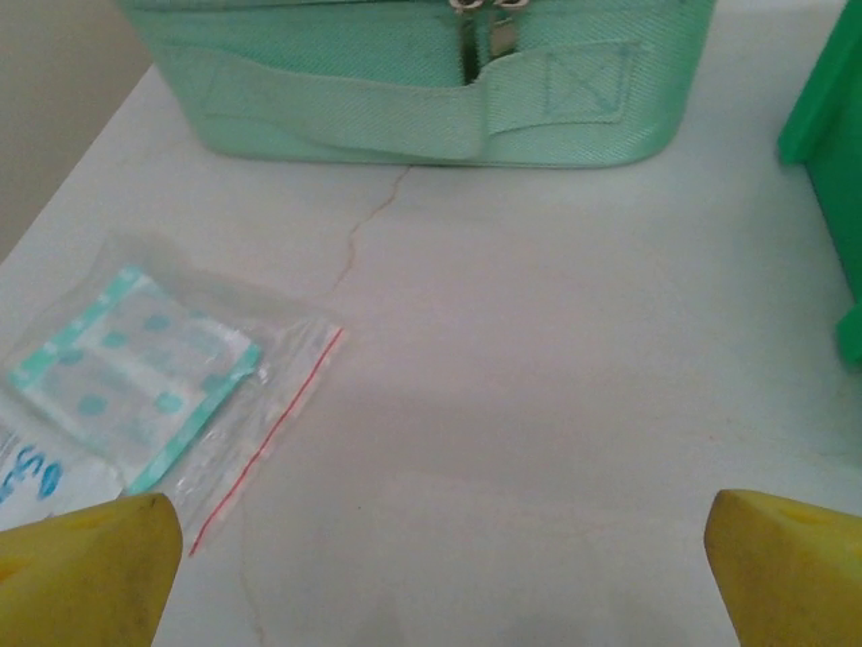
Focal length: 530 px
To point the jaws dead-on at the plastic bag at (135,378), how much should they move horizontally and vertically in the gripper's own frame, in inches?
left: 4.6; down: 1.4
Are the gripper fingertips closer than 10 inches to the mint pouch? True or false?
True.
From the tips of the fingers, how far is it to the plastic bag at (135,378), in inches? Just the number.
6.3
